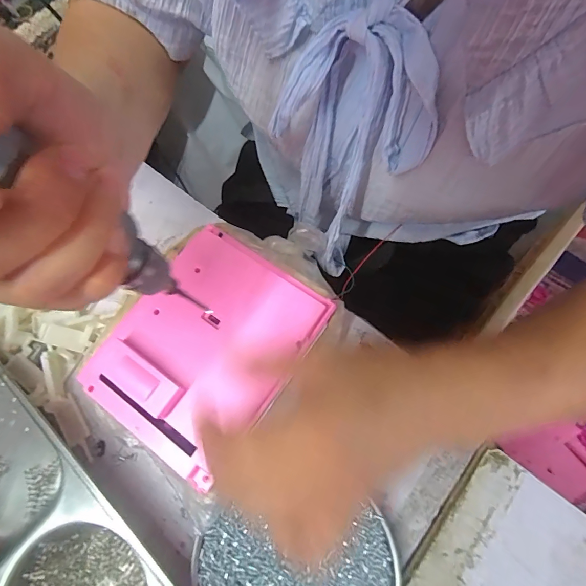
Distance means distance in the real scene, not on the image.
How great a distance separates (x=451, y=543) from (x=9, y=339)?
37.4 centimetres

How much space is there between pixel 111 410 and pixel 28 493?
0.370 feet

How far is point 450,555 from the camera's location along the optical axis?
0.269 metres

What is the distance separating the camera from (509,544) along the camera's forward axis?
0.269m

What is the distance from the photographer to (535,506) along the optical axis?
27.9 cm

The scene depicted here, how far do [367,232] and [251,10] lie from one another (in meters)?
0.217

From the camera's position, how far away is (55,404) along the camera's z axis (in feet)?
0.980

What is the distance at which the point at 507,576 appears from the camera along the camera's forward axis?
26.3 cm

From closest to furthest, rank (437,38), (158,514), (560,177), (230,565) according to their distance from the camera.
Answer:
(437,38)
(560,177)
(230,565)
(158,514)

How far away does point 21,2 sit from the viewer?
45.1 centimetres

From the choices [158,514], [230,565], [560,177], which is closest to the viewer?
[560,177]

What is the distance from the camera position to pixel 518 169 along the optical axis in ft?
0.749

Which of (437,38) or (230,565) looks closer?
(437,38)

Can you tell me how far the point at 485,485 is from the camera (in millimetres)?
281

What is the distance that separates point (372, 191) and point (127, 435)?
0.874 ft

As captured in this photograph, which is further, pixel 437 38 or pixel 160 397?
pixel 160 397

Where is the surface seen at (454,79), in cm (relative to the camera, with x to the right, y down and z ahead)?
(8.4, -11.2, 19.4)

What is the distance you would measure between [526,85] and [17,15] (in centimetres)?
60.5

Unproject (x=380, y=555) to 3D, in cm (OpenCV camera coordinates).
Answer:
(5.7, 17.4, 25.6)

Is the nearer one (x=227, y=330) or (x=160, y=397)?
(x=160, y=397)

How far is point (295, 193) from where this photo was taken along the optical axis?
0.369m

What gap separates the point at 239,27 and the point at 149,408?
257 mm

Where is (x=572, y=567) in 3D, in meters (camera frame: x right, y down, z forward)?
(0.188, 0.185, 0.267)
